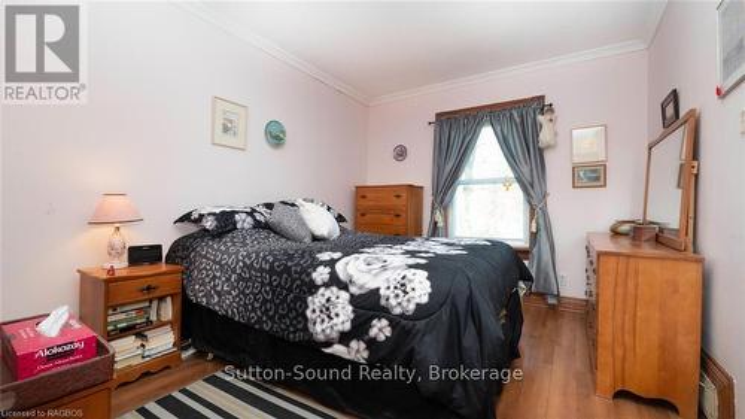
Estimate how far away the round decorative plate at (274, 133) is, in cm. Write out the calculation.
Edge pixels: (275, 119), (275, 148)
True span ≈ 27.8 cm
Span in pixels = 148 - 119 = 29 px
Focal length ≈ 330 px
Distance from the camera = focal length * true span / span in pixels = 330 * 27.8 / 29 = 316.3 cm
